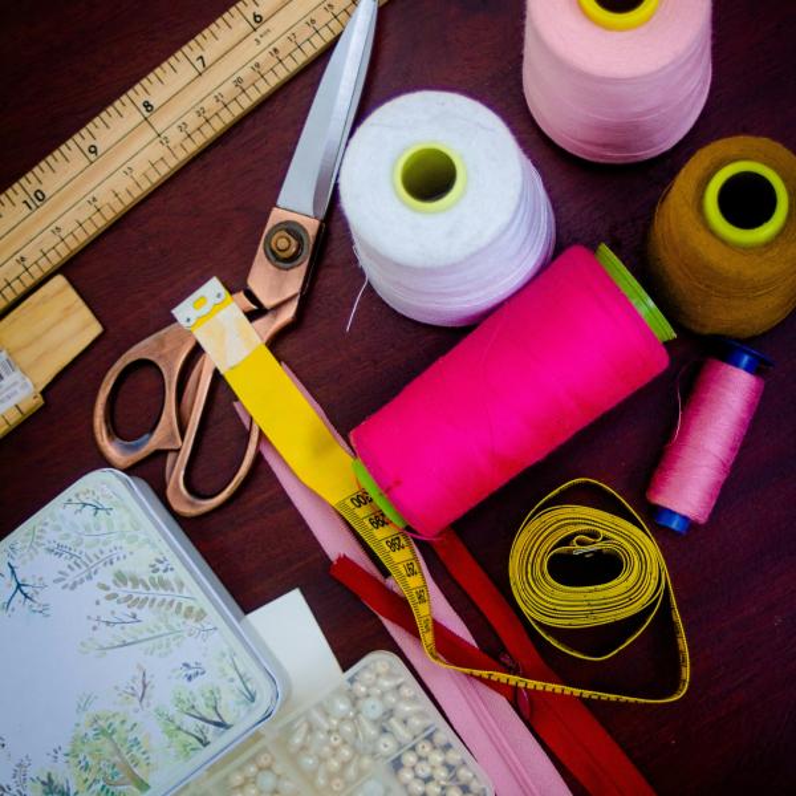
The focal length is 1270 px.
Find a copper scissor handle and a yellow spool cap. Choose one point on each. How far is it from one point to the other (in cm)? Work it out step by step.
Copper scissor handle: at (175, 350), depth ≈ 46.6 cm
Yellow spool cap: at (746, 203), depth ≈ 40.4 cm
Difference in the image plane ≈ 19.8 cm
Depth difference = 46.6 - 40.4 = 6.2 cm
Total distance = √(difference in the image plane² + depth difference²) = √(19.8² + 6.2²) = 20.7 cm
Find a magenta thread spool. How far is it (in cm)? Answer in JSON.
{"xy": [512, 390], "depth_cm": 40.6}
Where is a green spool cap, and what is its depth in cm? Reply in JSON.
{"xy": [636, 293], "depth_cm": 40.9}
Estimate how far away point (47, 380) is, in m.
0.479
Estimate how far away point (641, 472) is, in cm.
45.1
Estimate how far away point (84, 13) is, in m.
0.488
